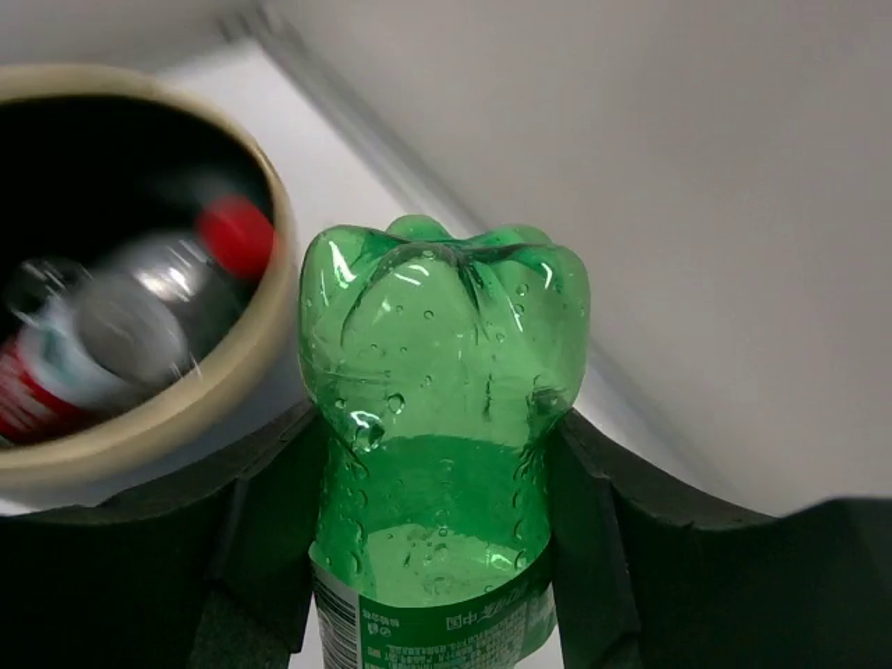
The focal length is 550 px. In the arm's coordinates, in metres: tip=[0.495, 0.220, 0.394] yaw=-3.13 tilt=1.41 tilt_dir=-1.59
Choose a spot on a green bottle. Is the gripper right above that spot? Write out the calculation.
Green bottle: pixel (446, 418)
Going straight down, the gripper lands at: (436, 400)
Error right in the picture ≈ -0.004 m
Error up in the picture ≈ -0.020 m
Picture right, in the arm's axes = (cos(yaw), sin(yaw)) = (cos(-3.13), sin(-3.13)) = (-1.000, -0.012)
Picture up, in the arm's axes = (-sin(yaw), cos(yaw)) = (0.012, -1.000)
Move = error right × picture right + error up × picture up = -0.004 × (-1.000, -0.012) + (-0.020) × (0.012, -1.000) = (0.004, 0.020) m
Goal = tip + move = (0.495, 0.220) + (0.004, 0.020) = (0.499, 0.240) m
Length of the move = √(0.004² + 0.020²) = 0.02040 m
Lined up (within 0.02 m)? 0.02040 ≥ 0.02, so no
